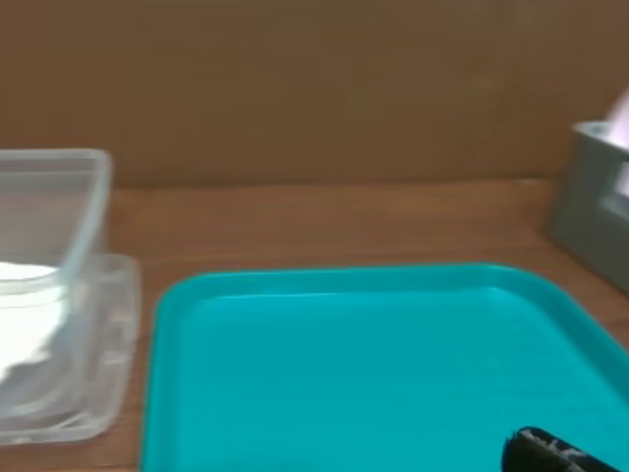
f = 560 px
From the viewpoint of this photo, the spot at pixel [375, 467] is 29.3 cm away.
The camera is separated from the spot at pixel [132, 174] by 58.5 cm.
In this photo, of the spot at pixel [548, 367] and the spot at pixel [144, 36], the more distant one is the spot at pixel [144, 36].
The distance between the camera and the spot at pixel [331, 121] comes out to 60.6 cm.
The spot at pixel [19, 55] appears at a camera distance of 50.6 cm.
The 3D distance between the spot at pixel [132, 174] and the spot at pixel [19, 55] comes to 15.9 cm.
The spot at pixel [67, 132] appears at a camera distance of 54.9 cm.
